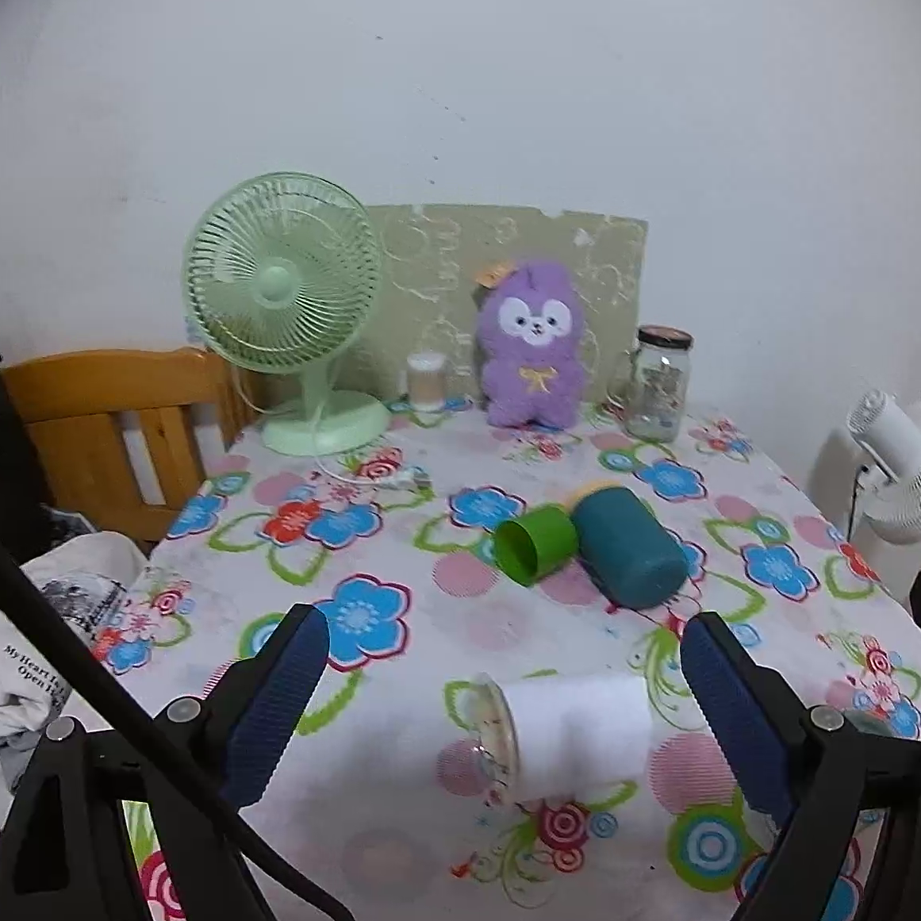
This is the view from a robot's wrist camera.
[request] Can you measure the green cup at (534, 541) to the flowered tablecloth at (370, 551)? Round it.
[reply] 6 inches
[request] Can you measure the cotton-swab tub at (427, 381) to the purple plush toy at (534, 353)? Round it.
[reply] 6 inches
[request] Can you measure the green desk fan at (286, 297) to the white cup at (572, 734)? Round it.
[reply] 17 inches
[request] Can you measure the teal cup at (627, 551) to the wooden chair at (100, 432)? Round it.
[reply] 34 inches
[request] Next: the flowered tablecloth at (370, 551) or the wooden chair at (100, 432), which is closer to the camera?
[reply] The flowered tablecloth
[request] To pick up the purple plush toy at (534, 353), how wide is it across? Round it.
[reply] 5 inches
